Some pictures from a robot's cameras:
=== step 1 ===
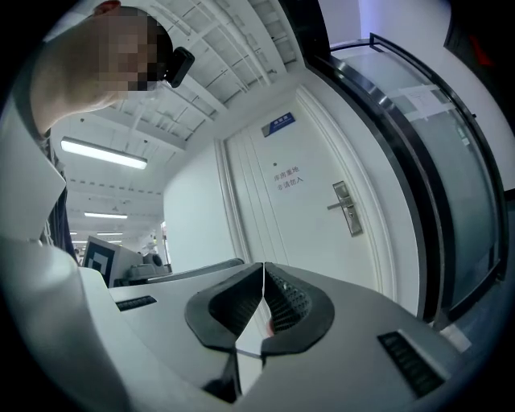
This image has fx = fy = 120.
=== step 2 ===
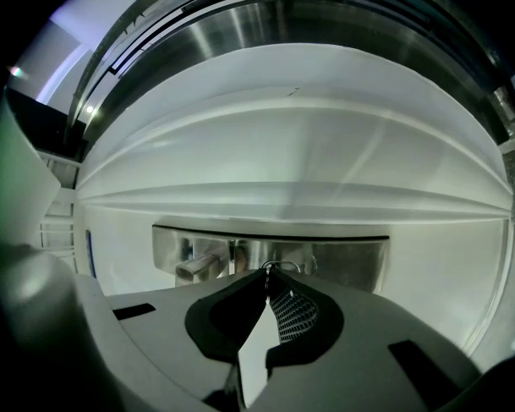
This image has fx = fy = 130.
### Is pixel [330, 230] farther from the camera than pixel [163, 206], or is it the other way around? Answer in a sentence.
Between pixel [330, 230] and pixel [163, 206], the one lying at greater depth is pixel [163, 206].

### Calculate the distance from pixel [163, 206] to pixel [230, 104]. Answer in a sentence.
Going straight from pixel [163, 206] to pixel [230, 104] covers 0.148 m.

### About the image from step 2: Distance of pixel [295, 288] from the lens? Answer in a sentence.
Relative to the camera, pixel [295, 288] sits at a depth of 0.069 m.

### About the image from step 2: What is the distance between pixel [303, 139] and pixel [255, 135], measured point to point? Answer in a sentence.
A straight line from pixel [303, 139] to pixel [255, 135] would be 0.040 m long.

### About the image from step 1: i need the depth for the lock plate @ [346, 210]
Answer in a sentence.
The lock plate @ [346, 210] lies at roughly 0.619 m from the camera.

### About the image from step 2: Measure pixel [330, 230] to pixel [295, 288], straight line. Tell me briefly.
Straight-line distance, pixel [330, 230] to pixel [295, 288]: 0.070 m.

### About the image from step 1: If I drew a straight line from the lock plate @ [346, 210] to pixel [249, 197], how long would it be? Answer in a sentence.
Measured point to point, the lock plate @ [346, 210] and pixel [249, 197] are 0.681 m apart.

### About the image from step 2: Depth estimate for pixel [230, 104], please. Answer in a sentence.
The distance between the lens and pixel [230, 104] is 0.111 m.

